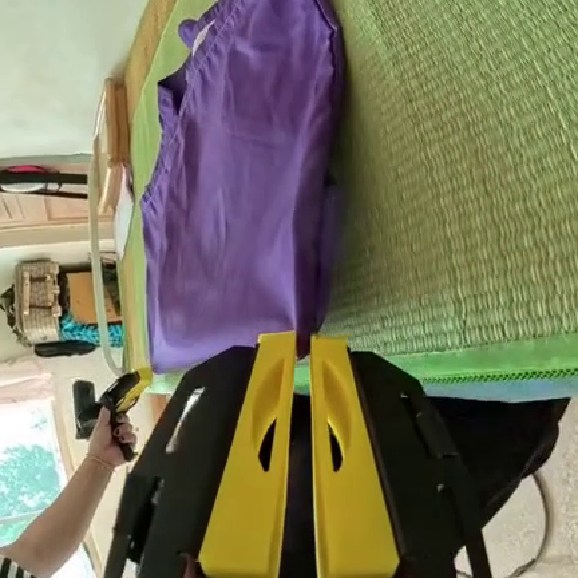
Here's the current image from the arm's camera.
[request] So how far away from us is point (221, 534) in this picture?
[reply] Around 58mm.
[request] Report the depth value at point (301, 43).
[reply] Approximately 266mm.
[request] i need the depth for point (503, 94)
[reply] Its depth is about 149mm.
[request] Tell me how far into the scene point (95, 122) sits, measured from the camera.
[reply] It's 1234mm away.
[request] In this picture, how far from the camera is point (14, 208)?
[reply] I'd say 1705mm.
